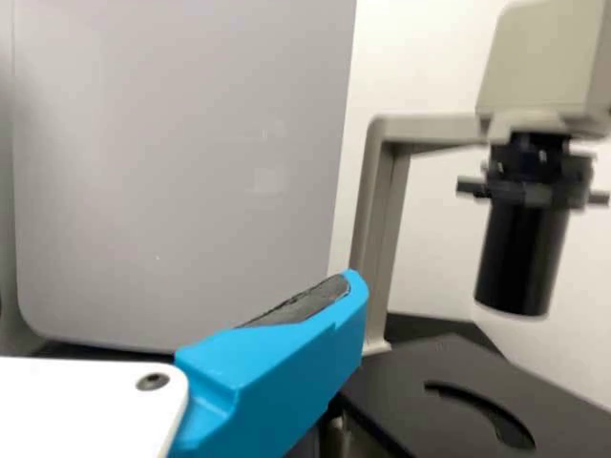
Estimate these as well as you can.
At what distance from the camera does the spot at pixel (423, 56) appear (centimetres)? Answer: The depth is 83.2 cm.
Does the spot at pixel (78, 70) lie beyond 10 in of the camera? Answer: yes
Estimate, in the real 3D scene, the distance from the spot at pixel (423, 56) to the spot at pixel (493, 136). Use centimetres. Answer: Around 65.2 cm, point to point.
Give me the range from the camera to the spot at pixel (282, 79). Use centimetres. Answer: I'd estimate 32.8 cm.
